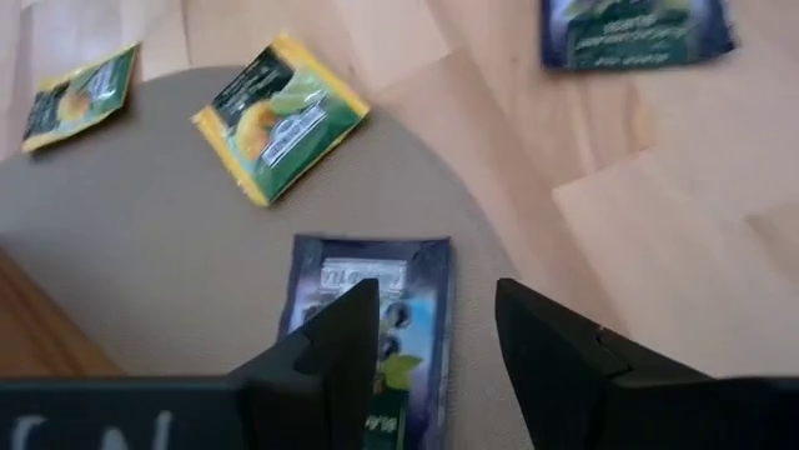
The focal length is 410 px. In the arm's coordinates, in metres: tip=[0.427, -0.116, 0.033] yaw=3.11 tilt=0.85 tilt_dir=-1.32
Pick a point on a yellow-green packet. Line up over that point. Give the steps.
Yellow-green packet: at (287, 110)
Spot straight below the gripper: (460, 323)
Offset right in the picture ≈ -0.071 m
Offset up in the picture ≈ 0.099 m
Picture right, in the arm's axes = (cos(yaw), sin(yaw)) = (cos(3.11), sin(3.11)) = (-1.000, 0.032)
Picture up, in the arm's axes = (-sin(yaw), cos(yaw)) = (-0.032, -1.000)
Move = offset right × picture right + offset up × picture up = -0.071 × (-1.000, 0.032) + 0.099 × (-0.032, -1.000) = (0.068, -0.101) m
Goal = tip + move = (0.427, -0.116) + (0.068, -0.101) = (0.495, -0.217) m
Length of the move = √(0.068² + (-0.101)²) = 0.122 m
Lined up before moving (within 0.02 m)? 0.122 ≥ 0.02, so no
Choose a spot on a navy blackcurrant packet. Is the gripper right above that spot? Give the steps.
Navy blackcurrant packet: at (408, 264)
Spot straight below the gripper: (460, 323)
Offset right in the picture ≈ -0.017 m
Offset up in the picture ≈ 0.021 m
Picture right, in the arm's axes = (cos(yaw), sin(yaw)) = (cos(3.11), sin(3.11)) = (-1.000, 0.032)
Picture up, in the arm's axes = (-sin(yaw), cos(yaw)) = (-0.032, -1.000)
Move = offset right × picture right + offset up × picture up = -0.017 × (-1.000, 0.032) + 0.021 × (-0.032, -1.000) = (0.016, -0.022) m
Goal = tip + move = (0.427, -0.116) + (0.016, -0.022) = (0.443, -0.138) m
Length of the move = √(0.016² + (-0.022)²) = 0.027 m
Lined up (within 0.02 m)? 0.027 ≥ 0.02, so no
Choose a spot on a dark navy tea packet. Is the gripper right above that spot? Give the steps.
Dark navy tea packet: at (617, 35)
Spot straight below the gripper: (460, 323)
Offset right in the picture ≈ 0.069 m
Offset up in the picture ≈ 0.104 m
Picture right, in the arm's axes = (cos(yaw), sin(yaw)) = (cos(3.11), sin(3.11)) = (-1.000, 0.032)
Picture up, in the arm's axes = (-sin(yaw), cos(yaw)) = (-0.032, -1.000)
Move = offset right × picture right + offset up × picture up = 0.069 × (-1.000, 0.032) + 0.104 × (-0.032, -1.000) = (-0.072, -0.102) m
Goal = tip + move = (0.427, -0.116) + (-0.072, -0.102) = (0.355, -0.218) m
Length of the move = √((-0.072)² + (-0.102)²) = 0.125 m
Lined up (within 0.02 m)? 0.125 ≥ 0.02, so no
